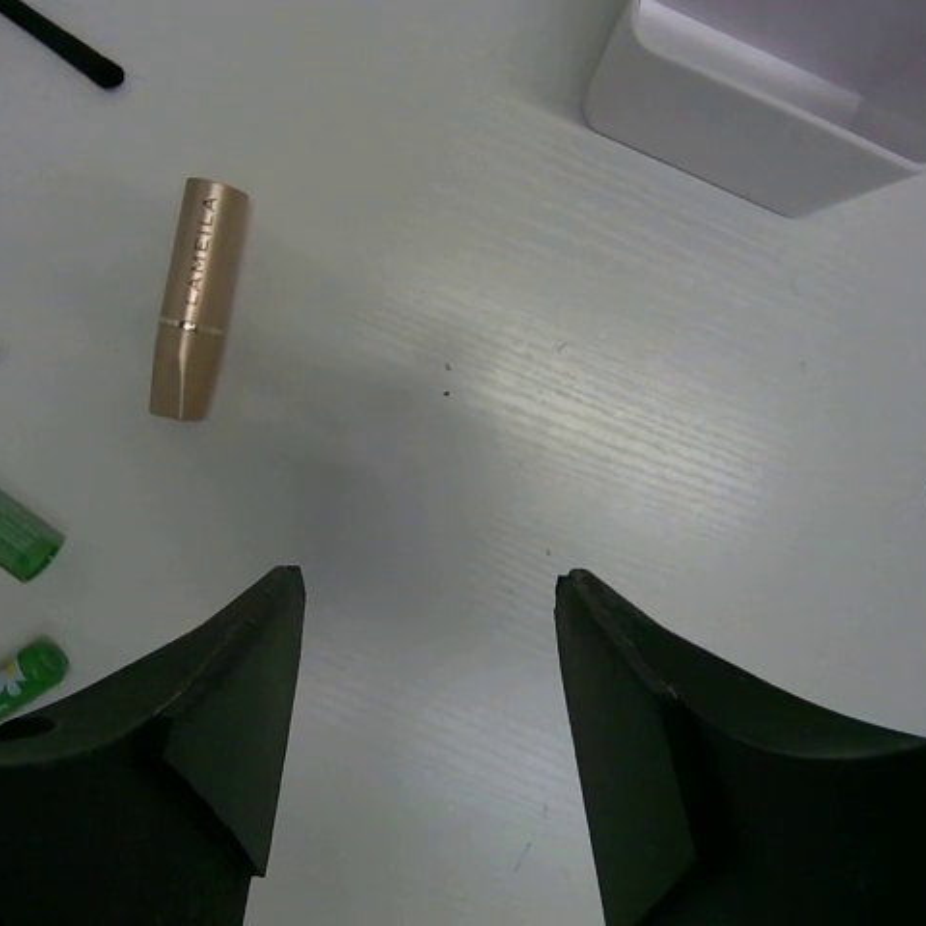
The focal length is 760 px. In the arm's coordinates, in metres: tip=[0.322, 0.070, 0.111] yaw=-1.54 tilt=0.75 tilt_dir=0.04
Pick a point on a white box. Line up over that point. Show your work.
White box: pixel (820, 68)
Where the gripper would land: (433, 496)
Offset right in the picture ≈ 0.131 m
Offset up in the picture ≈ 0.146 m
Picture right, in the arm's axes = (cos(yaw), sin(yaw)) = (cos(-1.54), sin(-1.54)) = (0.031, -1.000)
Picture up, in the arm's axes = (-sin(yaw), cos(yaw)) = (1.000, 0.031)
Move = offset right · picture right + offset up · picture up = 0.131 · (0.031, -1.000) + 0.146 · (1.000, 0.031) = (0.150, -0.126) m
Target = tip + move = (0.322, 0.070) + (0.150, -0.126) = (0.472, -0.056) m
Distance to move = √(0.150² + (-0.126)²) = 0.196 m
Lined up before the move (within 0.02 m)? 0.196 ≥ 0.02, so no
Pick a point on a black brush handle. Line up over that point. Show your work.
Black brush handle: pixel (95, 66)
Where the gripper would land: (433, 496)
Offset right in the picture ≈ -0.114 m
Offset up in the picture ≈ 0.148 m
Picture right, in the arm's axes = (cos(yaw), sin(yaw)) = (cos(-1.54), sin(-1.54)) = (0.031, -1.000)
Picture up, in the arm's axes = (-sin(yaw), cos(yaw)) = (1.000, 0.031)
Move = offset right · picture right + offset up · picture up = -0.114 · (0.031, -1.000) + 0.148 · (1.000, 0.031) = (0.144, 0.119) m
Target = tip + move = (0.322, 0.070) + (0.144, 0.119) = (0.466, 0.189) m
Distance to move = √(0.144² + 0.119²) = 0.187 m
Lined up before the move (within 0.02 m)? 0.187 ≥ 0.02, so no
